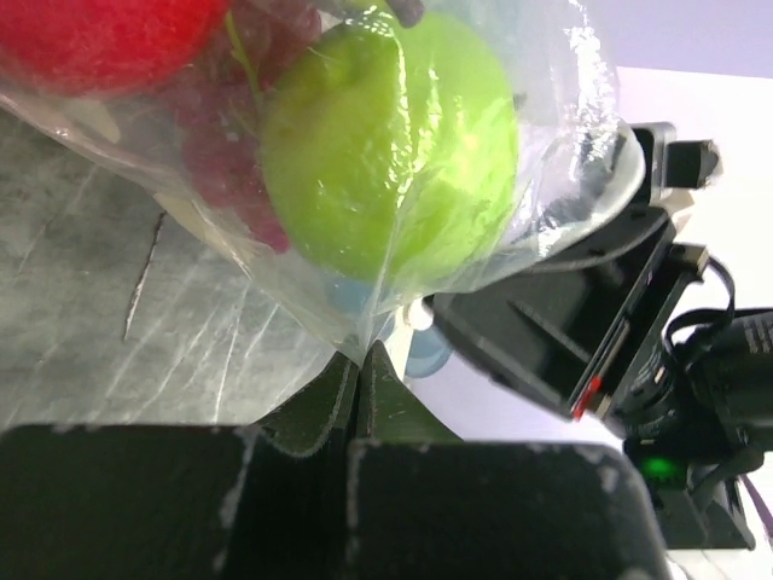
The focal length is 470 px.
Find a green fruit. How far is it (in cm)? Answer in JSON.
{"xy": [390, 135], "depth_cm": 9.9}
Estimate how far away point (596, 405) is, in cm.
19.5
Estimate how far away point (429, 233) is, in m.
0.113
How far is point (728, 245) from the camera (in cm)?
71.8
